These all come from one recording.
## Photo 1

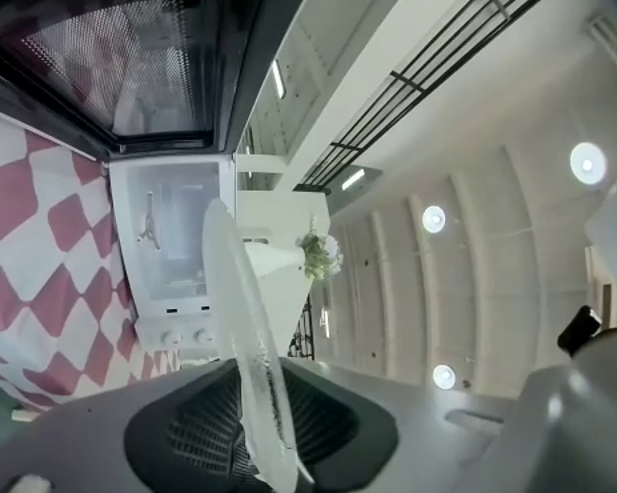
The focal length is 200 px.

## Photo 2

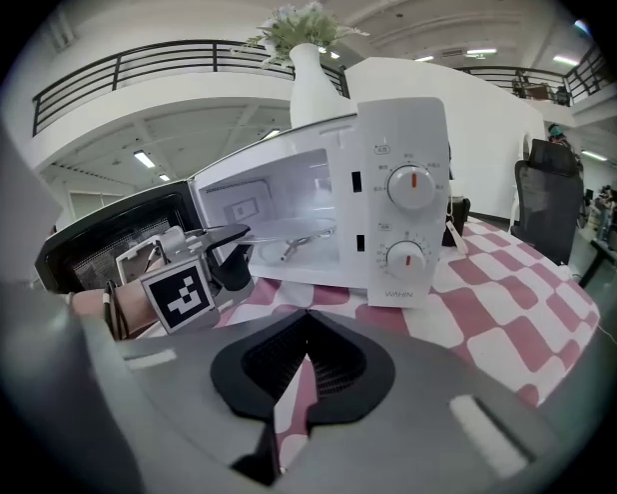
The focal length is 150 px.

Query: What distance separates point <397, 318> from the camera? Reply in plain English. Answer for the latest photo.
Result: The depth of point <397, 318> is 18 cm.
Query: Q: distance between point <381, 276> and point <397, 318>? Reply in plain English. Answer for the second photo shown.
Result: The distance separating point <381, 276> and point <397, 318> is roughly 8 cm.
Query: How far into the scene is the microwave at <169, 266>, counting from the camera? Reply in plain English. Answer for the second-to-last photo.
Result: The distance between the lens and the microwave at <169, 266> is 34 cm.
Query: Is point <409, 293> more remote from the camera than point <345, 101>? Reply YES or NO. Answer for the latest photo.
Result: NO
